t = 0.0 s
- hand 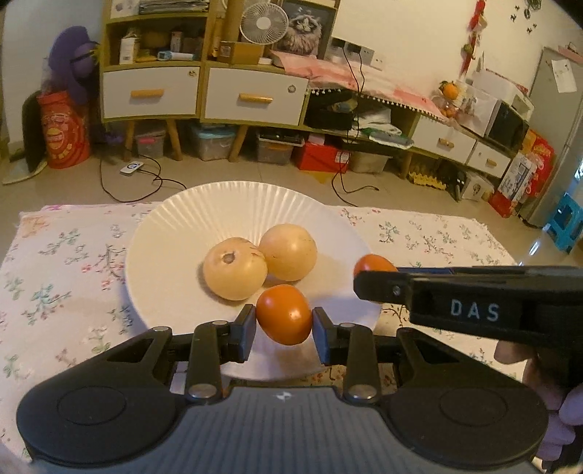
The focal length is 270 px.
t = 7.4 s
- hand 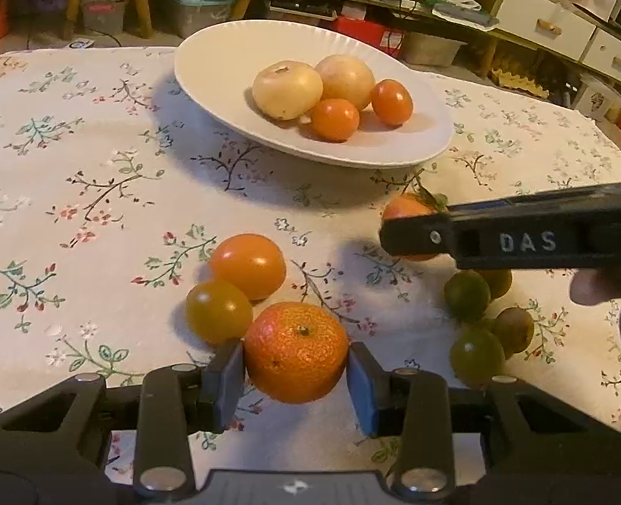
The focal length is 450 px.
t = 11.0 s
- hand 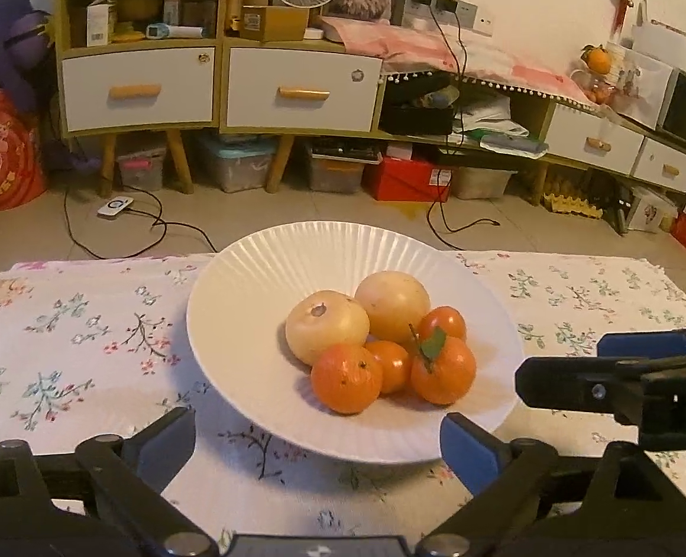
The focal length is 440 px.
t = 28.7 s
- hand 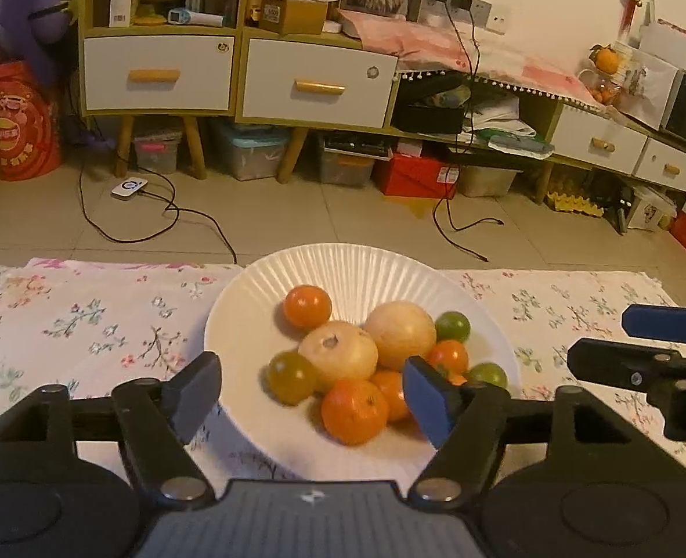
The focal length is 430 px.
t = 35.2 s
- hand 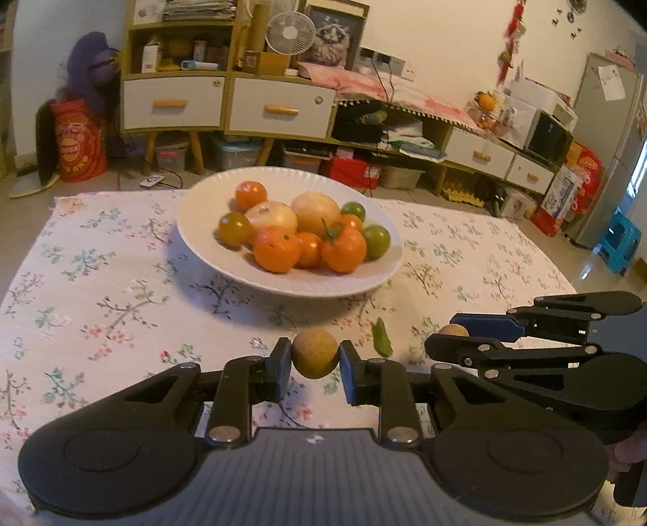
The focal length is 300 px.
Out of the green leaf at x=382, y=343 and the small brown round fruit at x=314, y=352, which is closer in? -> the small brown round fruit
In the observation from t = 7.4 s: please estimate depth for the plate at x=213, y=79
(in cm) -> 30.0 cm
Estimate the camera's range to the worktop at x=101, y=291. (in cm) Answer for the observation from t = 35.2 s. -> 20.3 cm
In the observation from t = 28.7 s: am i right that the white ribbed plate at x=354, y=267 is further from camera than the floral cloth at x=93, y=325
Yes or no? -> yes
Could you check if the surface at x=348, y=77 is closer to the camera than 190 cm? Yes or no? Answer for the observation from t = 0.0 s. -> yes
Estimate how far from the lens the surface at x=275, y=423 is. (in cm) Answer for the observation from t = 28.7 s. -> 22.7 cm
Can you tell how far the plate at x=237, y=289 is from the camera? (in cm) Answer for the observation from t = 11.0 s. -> 28.1 cm
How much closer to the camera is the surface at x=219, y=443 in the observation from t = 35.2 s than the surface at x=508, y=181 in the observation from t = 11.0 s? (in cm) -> 135.6 cm
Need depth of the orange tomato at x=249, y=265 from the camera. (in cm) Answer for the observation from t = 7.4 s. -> 20.6 cm
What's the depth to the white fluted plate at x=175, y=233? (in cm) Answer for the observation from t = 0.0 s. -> 22.8 cm
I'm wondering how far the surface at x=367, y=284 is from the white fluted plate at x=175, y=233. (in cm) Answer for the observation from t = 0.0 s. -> 16.9 cm
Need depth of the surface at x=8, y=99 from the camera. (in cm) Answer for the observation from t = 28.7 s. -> 78.5 cm
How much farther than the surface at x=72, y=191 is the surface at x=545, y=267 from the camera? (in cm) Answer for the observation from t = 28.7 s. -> 15.2 cm
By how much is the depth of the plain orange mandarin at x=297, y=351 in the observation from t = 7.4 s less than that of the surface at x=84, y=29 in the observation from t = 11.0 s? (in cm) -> 63.5 cm
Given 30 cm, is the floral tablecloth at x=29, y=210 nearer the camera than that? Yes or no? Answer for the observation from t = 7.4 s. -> yes
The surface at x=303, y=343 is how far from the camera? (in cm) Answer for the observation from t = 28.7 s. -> 27.4 cm
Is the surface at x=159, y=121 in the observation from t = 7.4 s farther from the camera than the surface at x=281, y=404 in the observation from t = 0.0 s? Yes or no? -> yes
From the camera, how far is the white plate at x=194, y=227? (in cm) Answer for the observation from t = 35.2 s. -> 23.6 cm
